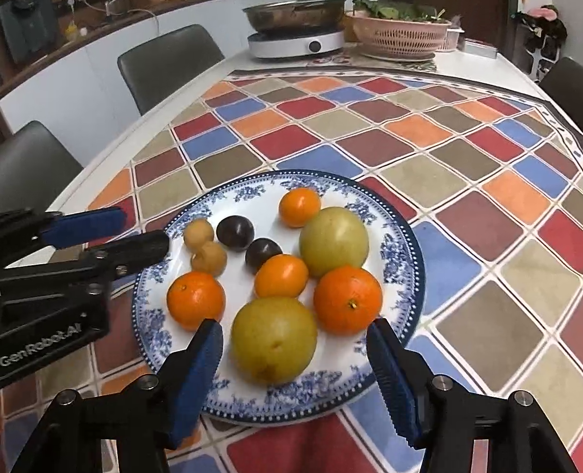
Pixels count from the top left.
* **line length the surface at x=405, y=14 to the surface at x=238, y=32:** 1342 mm
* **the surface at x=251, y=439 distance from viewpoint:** 141 mm
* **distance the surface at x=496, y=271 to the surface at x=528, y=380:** 89 mm
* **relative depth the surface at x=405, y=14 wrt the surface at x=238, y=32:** -958 mm
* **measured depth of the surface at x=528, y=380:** 131 mm
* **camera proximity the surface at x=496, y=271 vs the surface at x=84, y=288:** the surface at x=84, y=288
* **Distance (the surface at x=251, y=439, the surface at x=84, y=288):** 123 mm
